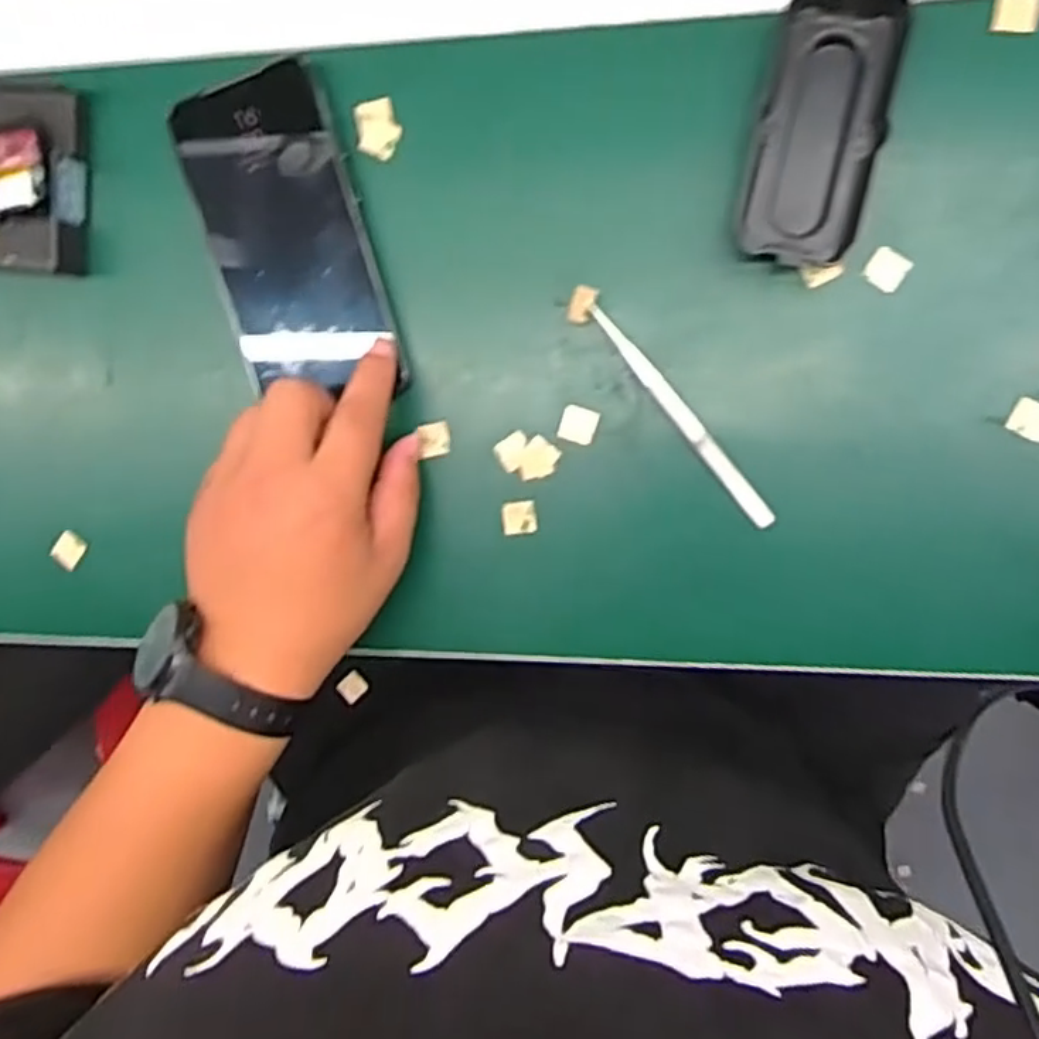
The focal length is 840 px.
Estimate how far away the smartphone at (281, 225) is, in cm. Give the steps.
Edges: (236, 79), (338, 390)
Actual span across the view ≈ 15.8 cm
Span in the image = sqrt((338 - 236)^2 + (390 - 79)^2) = 327 px
Distance from the camera = focal length * actual span / span in the image = 840 * 15.8 / 327 = 40.6 cm
